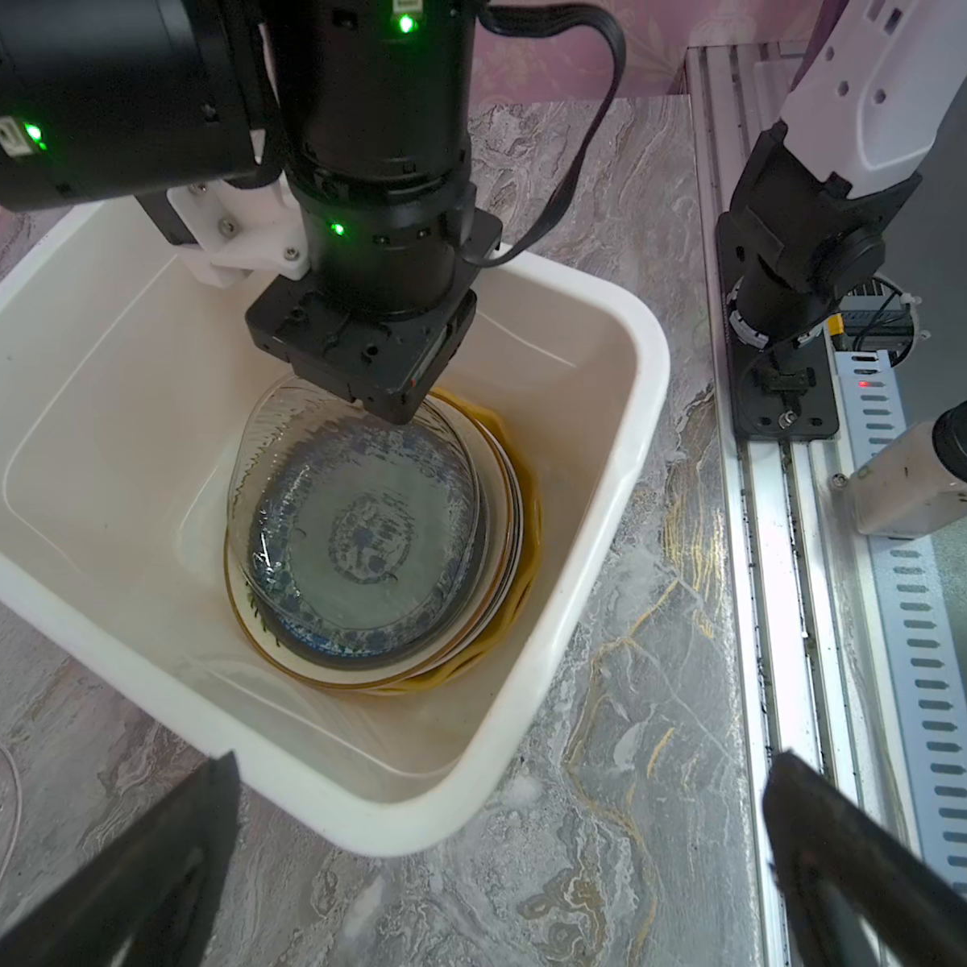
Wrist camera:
**Question:** Is the capped bottle to the gripper's left or to its right?
(1) right
(2) left
**Answer:** 1

**Question:** How much approach distance remains between the fingertips and the white plastic bin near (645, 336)?
(1) 663 millimetres
(2) 170 millimetres
(3) 336 millimetres
**Answer:** 2

**Question:** Relative to the claw's center line in the wrist camera, how far up or down is the white plastic bin?
(1) 33 millimetres up
(2) 33 millimetres down
**Answer:** 1

**Question:** Work out how far the capped bottle is from the camera's viewpoint.
(1) 541 millimetres
(2) 82 millimetres
(3) 288 millimetres
(4) 153 millimetres
**Answer:** 3

